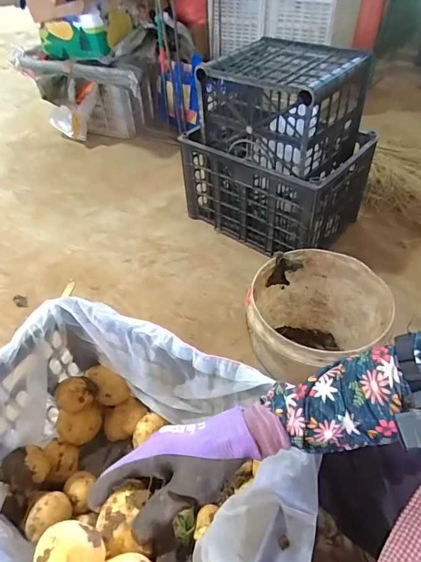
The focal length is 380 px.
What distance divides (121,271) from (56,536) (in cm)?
90.2

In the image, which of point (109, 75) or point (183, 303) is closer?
point (183, 303)

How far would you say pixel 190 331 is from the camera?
998 mm

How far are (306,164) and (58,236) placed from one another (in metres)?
0.818

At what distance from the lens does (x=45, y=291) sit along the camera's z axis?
1.081 metres

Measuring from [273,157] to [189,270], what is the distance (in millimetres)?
400

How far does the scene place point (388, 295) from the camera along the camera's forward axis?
694 mm

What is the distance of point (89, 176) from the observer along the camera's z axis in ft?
4.884

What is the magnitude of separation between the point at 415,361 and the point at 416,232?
0.975 m

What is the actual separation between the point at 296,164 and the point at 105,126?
3.657 ft

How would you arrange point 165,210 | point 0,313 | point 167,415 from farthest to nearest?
point 165,210, point 0,313, point 167,415

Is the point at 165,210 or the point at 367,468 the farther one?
the point at 165,210

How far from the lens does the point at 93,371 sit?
0.740 meters

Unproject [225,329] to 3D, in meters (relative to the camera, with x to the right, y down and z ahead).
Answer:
(0.039, 0.126, 0.978)

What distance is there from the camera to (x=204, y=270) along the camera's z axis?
3.720 feet

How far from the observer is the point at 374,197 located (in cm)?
121.8

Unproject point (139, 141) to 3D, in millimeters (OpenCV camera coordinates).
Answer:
(-334, -658, 1795)

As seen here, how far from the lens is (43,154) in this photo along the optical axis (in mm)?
1641

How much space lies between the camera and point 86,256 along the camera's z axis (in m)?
1.193

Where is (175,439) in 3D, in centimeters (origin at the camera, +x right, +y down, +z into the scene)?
(-3.2, 14.2, 34.1)

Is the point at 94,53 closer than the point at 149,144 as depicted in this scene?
Yes

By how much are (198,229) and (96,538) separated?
1.071 meters

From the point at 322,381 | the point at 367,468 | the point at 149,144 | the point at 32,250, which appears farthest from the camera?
the point at 149,144
